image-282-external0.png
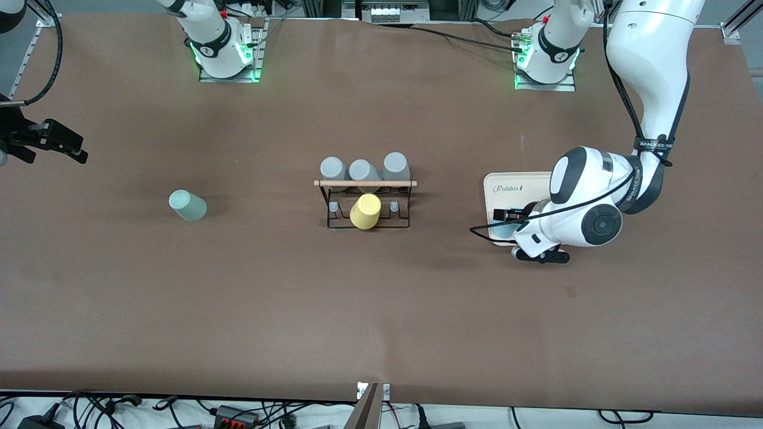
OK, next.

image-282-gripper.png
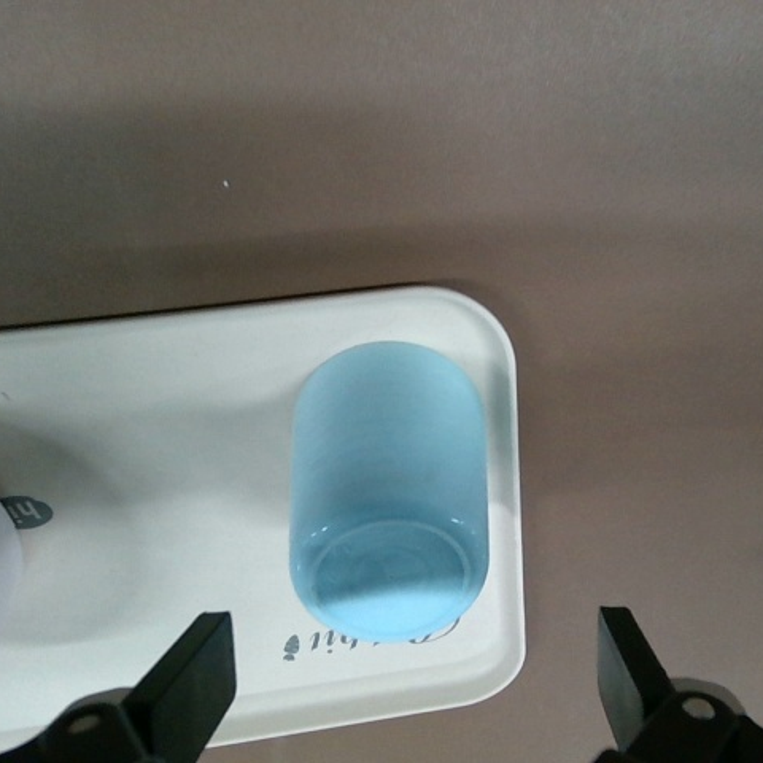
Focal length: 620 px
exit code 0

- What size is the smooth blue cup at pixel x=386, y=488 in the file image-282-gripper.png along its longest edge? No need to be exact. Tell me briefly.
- Somewhere around 101mm.
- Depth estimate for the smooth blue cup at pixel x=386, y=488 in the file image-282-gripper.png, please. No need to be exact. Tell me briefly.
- It's roughly 164mm from the lens.
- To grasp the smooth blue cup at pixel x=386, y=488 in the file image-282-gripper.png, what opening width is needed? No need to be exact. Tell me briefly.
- I'd estimate 59mm.
